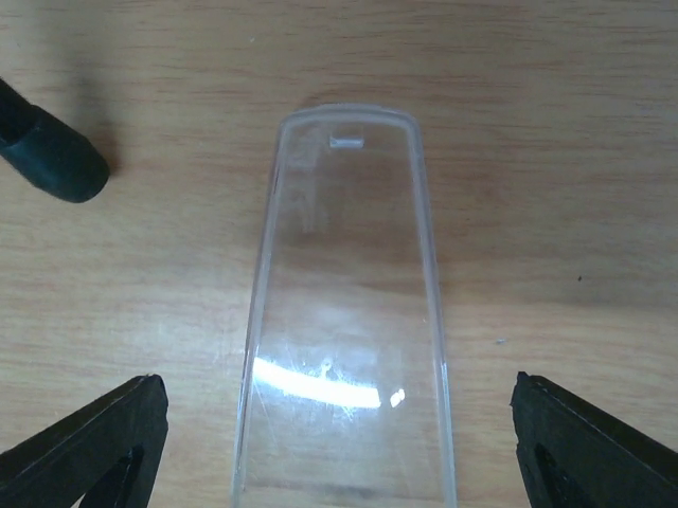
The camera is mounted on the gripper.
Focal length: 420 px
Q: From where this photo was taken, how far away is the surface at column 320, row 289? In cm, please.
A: Maybe 12.9 cm.
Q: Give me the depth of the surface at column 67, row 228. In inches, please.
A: 5.2 in or so.
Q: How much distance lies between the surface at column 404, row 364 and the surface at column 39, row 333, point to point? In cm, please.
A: They're about 12.5 cm apart.
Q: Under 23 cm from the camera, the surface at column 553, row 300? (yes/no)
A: yes
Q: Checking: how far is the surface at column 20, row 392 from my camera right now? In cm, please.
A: Maybe 15.0 cm.
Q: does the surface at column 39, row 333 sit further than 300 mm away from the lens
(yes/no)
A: no
